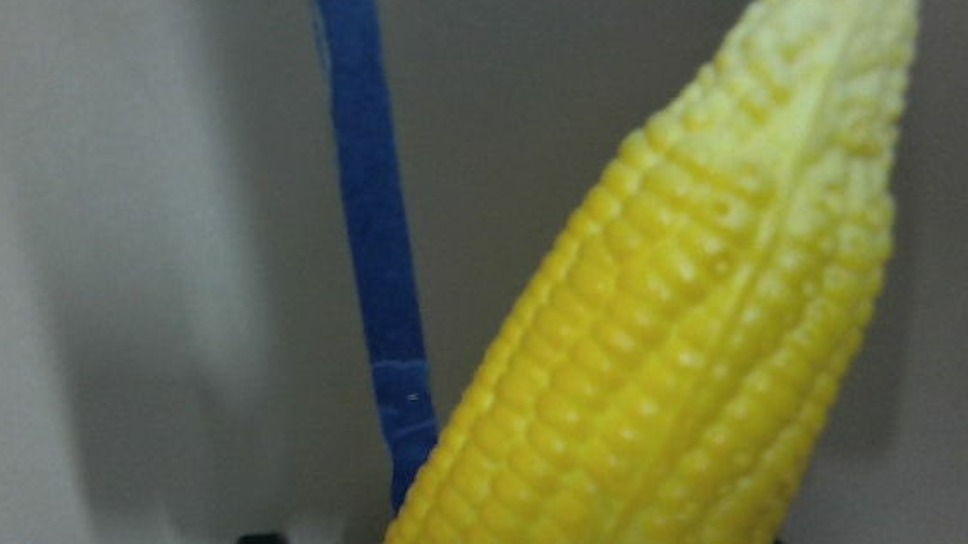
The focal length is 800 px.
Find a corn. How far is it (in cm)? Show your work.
Position in the image: (654, 369)
Edges: (539, 270), (828, 413)
Size in the image = √((828 - 539)² + (413 - 270)²) = 322 px
Physical size ≈ 4.3 cm
Distance from the camera = focal length × physical size / size in the image = 800 × 4.3 / 322 = 10.7 cm
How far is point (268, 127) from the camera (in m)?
0.137
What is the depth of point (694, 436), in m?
0.103
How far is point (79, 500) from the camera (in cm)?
16.0
